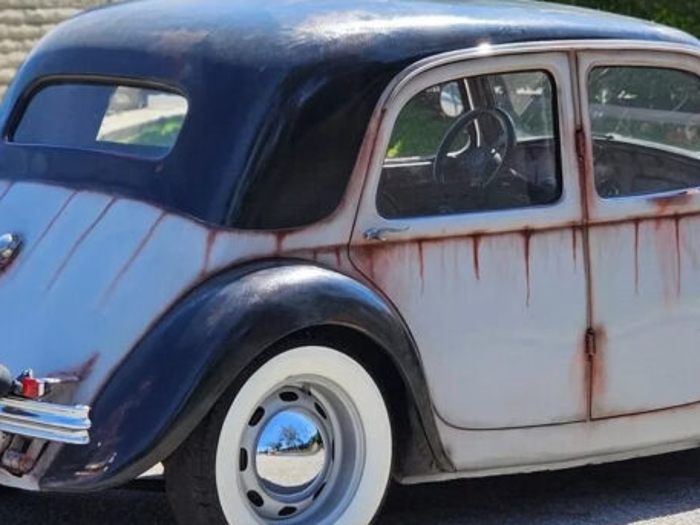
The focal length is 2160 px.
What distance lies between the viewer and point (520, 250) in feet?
20.5

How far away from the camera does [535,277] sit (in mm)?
6258

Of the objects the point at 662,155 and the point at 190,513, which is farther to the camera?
the point at 662,155

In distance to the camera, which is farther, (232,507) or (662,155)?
(662,155)

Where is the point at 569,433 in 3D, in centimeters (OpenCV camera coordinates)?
(64, 50, 632)

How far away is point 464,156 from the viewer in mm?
6260

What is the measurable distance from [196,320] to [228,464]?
0.38 m

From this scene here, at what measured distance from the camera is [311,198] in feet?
19.4

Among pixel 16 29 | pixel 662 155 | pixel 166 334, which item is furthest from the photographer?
pixel 16 29

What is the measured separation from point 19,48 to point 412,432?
39.8 feet

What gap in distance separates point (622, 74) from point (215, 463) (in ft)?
6.32

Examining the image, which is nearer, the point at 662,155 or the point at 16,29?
the point at 662,155

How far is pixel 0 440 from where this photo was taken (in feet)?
18.3

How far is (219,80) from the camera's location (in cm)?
595

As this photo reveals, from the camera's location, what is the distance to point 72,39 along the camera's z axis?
21.4 feet

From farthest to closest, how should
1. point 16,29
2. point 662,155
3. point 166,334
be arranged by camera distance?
point 16,29, point 662,155, point 166,334

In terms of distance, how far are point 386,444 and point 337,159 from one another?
79 cm

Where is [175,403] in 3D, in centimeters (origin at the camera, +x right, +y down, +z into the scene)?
(-44, 35, 544)

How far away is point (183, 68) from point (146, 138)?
25cm

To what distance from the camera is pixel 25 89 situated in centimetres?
659

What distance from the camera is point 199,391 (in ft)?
17.9

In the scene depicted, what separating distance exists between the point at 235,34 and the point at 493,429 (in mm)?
1341

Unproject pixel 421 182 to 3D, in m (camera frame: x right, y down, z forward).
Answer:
(0.21, -0.23, 6.17)
